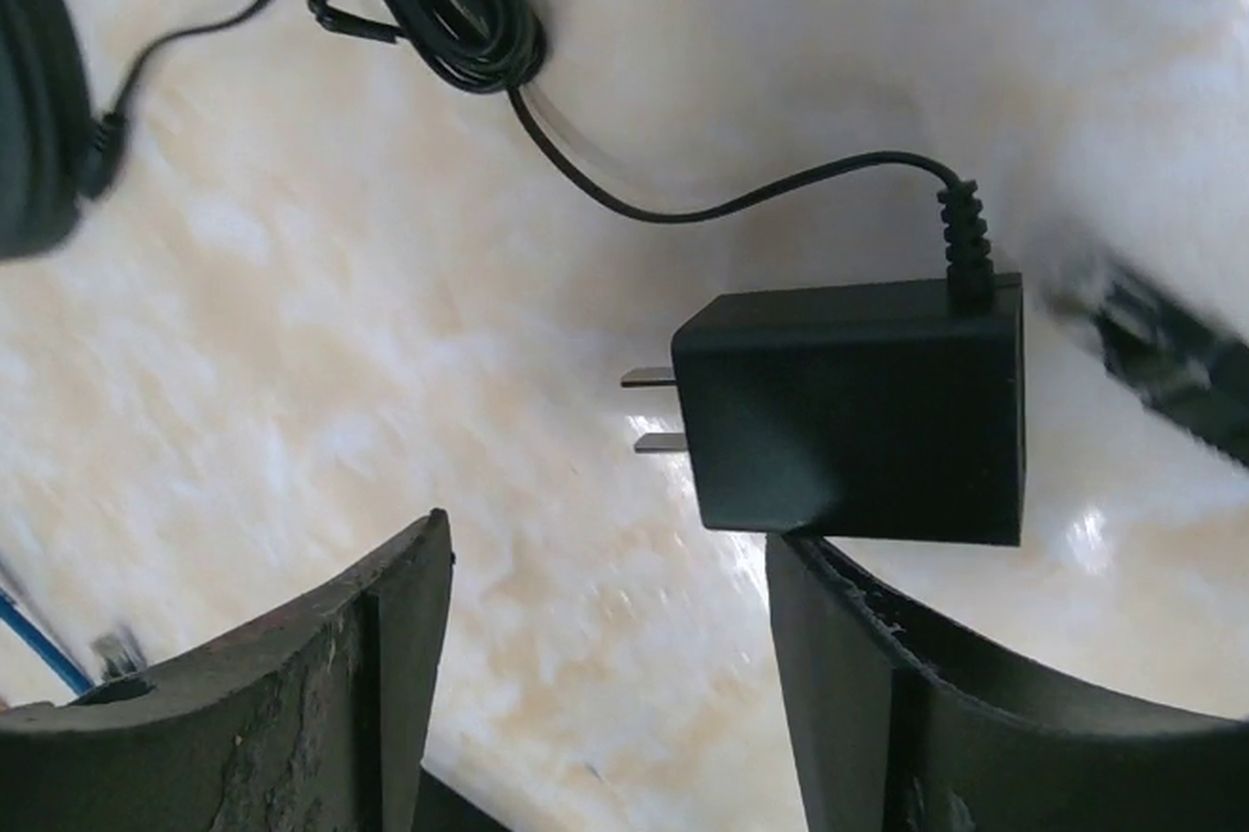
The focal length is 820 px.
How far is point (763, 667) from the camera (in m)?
0.175
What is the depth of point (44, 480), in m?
0.283
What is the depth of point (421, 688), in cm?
12.4
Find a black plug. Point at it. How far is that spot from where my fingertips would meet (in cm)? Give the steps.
Where the fingertips would meet: at (608, 534), depth ≈ 14.9 cm
Black plug: at (848, 383), depth ≈ 11.5 cm
Forward = object depth - fingertip depth = 11.5 - 14.9 = -3.4 cm
Right of the fingertips ≈ 3.5 cm
Down from the fingertips ≈ -2.6 cm
Total distance = √(forward² + right² + down²) = √((-3.4)² + 3.5² + (-2.6)²) = 5.5 cm
